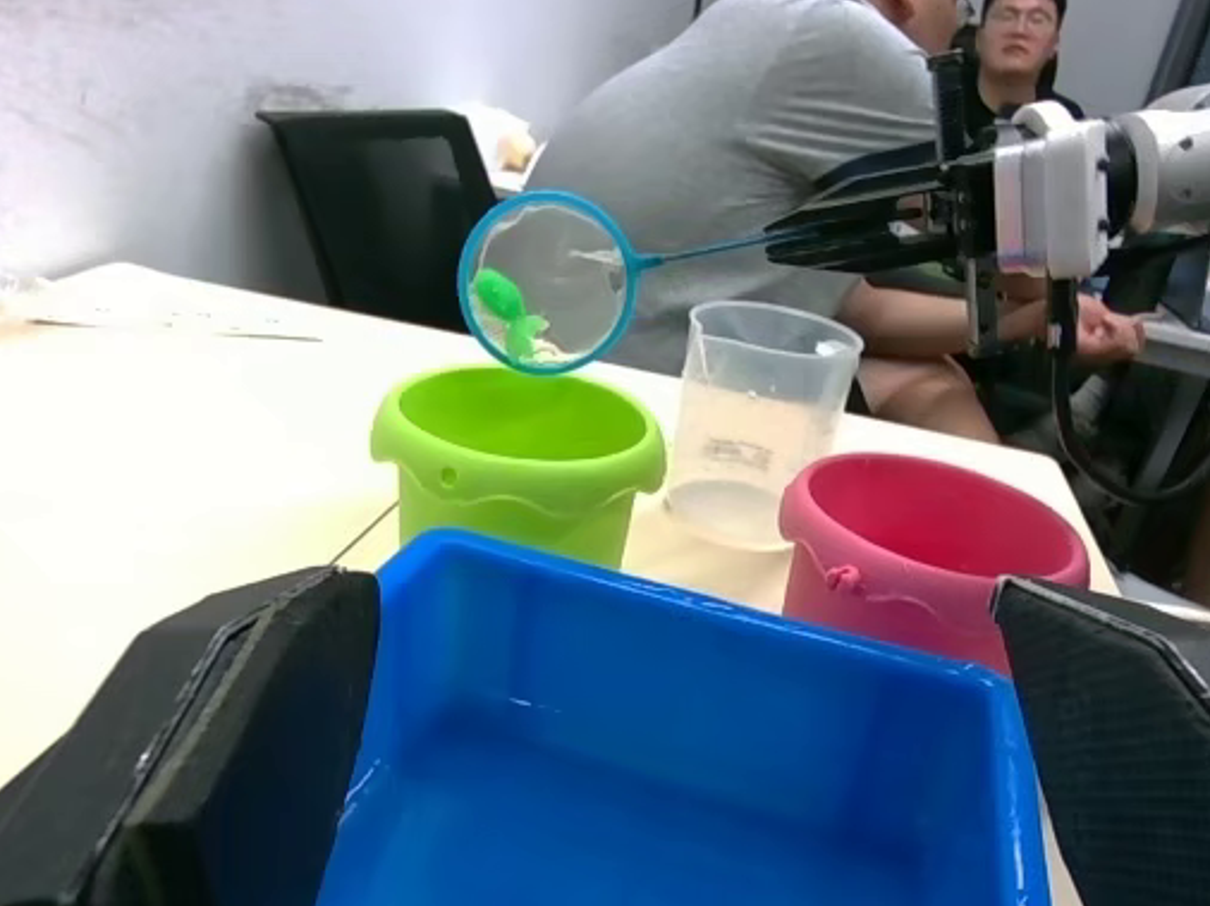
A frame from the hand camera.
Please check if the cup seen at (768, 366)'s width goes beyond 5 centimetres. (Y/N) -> Y
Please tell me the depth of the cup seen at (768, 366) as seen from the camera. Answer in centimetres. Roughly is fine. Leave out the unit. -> 48
